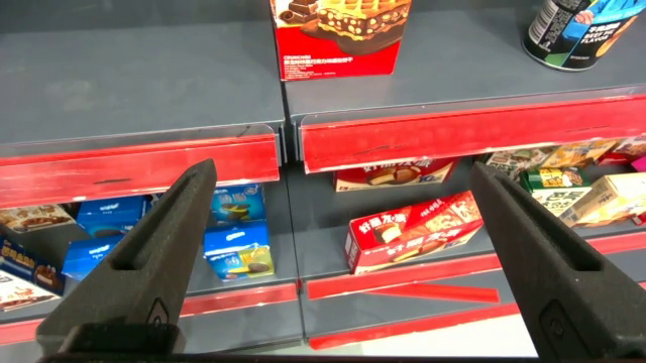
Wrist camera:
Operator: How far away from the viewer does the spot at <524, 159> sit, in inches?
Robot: 24.4 in
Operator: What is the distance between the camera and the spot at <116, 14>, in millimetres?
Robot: 322 mm
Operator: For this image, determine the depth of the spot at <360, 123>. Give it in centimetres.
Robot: 25.1 cm
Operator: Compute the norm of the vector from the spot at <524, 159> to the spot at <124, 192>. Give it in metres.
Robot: 0.652 m
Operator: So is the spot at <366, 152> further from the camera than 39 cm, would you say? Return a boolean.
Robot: False
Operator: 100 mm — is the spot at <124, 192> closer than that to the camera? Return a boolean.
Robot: False
